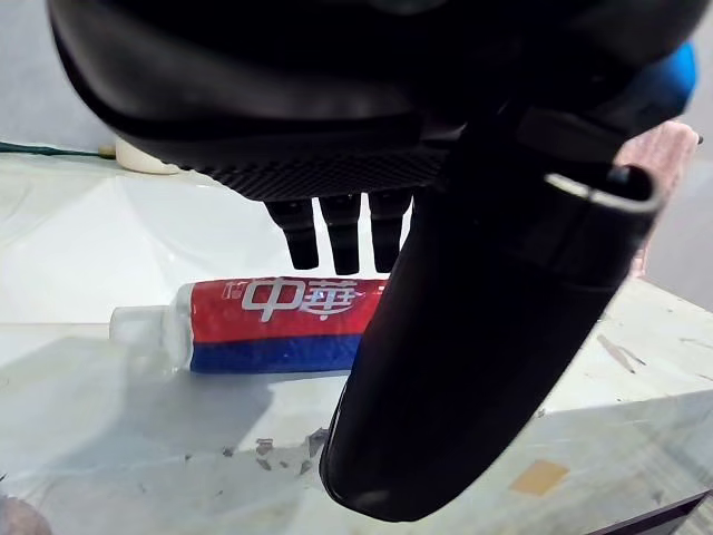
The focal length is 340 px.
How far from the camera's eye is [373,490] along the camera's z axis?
0.07m

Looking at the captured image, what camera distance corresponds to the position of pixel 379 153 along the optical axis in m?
0.06

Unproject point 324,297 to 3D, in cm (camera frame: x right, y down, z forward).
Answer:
(-2.2, 0.7, 16.1)

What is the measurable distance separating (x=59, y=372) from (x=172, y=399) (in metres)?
0.04

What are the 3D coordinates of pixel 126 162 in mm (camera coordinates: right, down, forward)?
(-300, -149, 414)

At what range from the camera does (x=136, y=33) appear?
0.126ft

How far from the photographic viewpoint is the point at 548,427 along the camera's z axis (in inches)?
7.81

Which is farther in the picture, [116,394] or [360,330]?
[360,330]

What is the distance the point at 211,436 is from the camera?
128 mm

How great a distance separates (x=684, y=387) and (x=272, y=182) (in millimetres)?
309

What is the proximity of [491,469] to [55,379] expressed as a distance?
0.718 ft

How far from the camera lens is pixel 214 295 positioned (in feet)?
0.49

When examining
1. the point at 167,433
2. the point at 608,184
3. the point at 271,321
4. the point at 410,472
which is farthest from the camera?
the point at 271,321

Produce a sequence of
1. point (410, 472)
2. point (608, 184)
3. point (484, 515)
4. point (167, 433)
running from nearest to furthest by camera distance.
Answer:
point (608, 184) < point (410, 472) < point (167, 433) < point (484, 515)

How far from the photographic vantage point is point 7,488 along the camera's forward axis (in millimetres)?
111

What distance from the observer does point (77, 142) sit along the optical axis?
462 millimetres

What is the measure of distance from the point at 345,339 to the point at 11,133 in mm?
578

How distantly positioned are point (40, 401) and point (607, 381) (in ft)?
0.96

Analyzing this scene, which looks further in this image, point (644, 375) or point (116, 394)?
point (644, 375)

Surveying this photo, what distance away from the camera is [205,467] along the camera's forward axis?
0.13 m

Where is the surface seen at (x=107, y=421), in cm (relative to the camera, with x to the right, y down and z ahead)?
(-9.2, 4.9, 11.9)

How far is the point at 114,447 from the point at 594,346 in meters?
0.30

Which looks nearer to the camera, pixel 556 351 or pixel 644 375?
pixel 556 351
